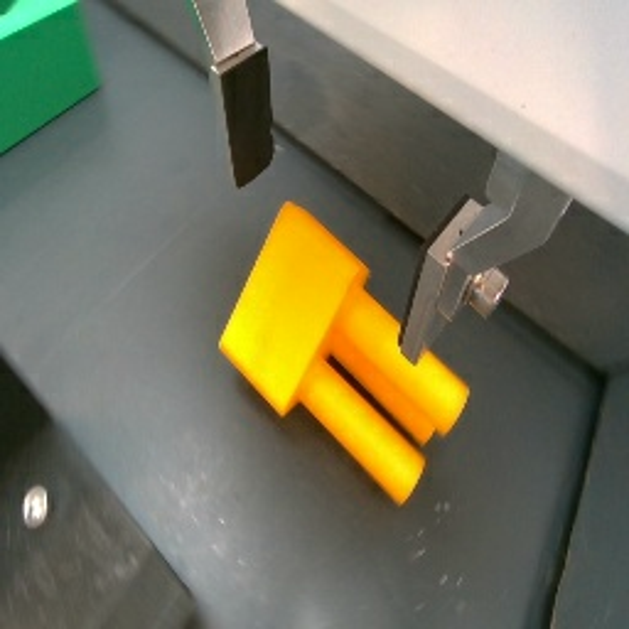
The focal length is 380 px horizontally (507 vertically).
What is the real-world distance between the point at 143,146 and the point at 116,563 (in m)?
0.214

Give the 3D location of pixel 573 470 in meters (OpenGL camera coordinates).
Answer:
(0.142, -0.063, -0.202)

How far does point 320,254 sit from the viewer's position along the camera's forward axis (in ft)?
0.539

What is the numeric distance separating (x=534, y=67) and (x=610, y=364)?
0.214 meters

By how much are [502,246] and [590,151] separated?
32 millimetres

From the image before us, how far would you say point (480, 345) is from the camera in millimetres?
232

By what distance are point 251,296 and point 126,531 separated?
0.306ft

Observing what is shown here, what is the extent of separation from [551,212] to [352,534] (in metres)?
0.138

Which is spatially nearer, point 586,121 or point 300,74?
point 586,121

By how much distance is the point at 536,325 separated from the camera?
0.769 ft

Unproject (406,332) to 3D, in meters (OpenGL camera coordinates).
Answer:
(0.033, -0.005, -0.126)

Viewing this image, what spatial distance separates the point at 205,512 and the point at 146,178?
0.587 feet

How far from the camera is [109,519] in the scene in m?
0.164

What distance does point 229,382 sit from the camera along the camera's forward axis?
0.205 m

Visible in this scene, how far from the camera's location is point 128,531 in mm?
163

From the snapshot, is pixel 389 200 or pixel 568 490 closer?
pixel 568 490

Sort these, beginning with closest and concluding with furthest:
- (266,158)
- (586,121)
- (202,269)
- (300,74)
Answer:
(586,121) < (266,158) < (202,269) < (300,74)

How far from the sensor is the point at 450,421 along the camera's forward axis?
0.158 metres

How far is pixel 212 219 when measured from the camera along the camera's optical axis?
0.836 ft

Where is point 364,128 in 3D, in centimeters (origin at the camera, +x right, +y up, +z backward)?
(4.0, 9.7, -26.7)

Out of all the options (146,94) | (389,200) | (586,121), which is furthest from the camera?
(146,94)

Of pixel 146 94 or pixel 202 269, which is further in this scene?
pixel 146 94

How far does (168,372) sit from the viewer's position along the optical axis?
20.4 centimetres
